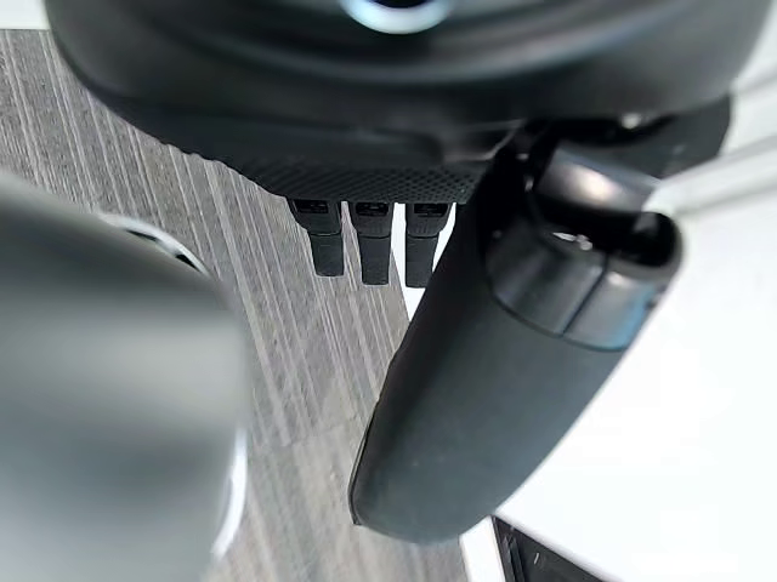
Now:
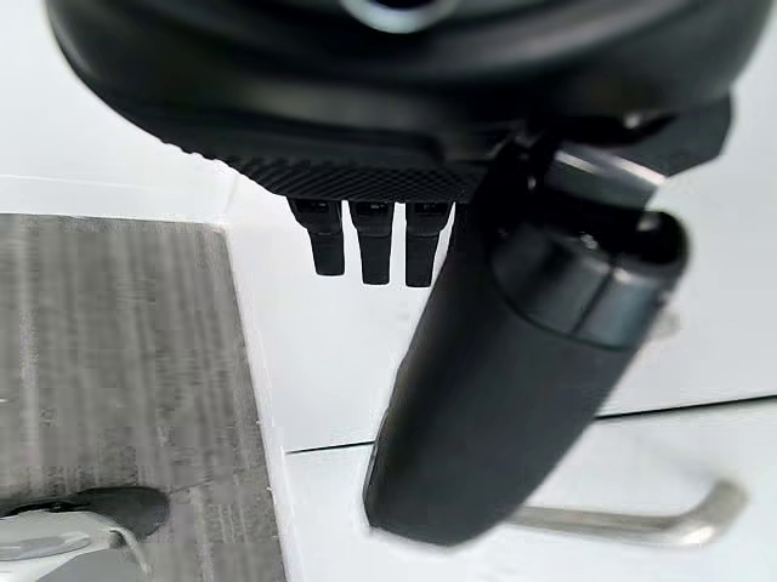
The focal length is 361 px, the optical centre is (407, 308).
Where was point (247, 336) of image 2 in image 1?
hidden
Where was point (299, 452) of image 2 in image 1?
hidden
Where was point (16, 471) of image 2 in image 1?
[226, 267]
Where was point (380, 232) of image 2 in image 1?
on the gripper
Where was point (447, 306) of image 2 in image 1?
on the gripper
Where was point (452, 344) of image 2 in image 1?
on the gripper
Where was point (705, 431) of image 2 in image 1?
out of view
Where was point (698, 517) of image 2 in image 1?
out of view
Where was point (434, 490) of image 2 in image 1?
on the gripper
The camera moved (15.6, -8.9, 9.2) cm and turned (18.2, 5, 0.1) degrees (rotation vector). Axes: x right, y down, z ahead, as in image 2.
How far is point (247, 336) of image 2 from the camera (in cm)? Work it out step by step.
Match in image 1: hidden, so can't triangulate
Depth by eye ≈ 61.4 cm
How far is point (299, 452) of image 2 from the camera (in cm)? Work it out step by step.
Match in image 1: hidden, so can't triangulate
Depth by eye ≈ 45.8 cm
